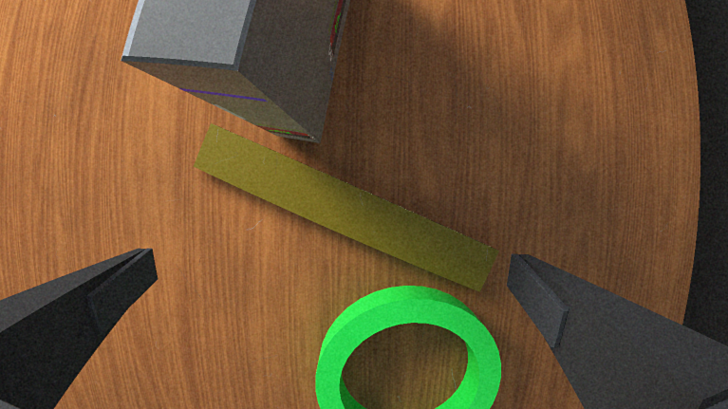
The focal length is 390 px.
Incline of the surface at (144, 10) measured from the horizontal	0°
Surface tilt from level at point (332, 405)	0°
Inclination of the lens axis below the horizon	86°
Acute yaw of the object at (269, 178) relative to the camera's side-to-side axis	24°
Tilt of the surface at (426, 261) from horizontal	0°
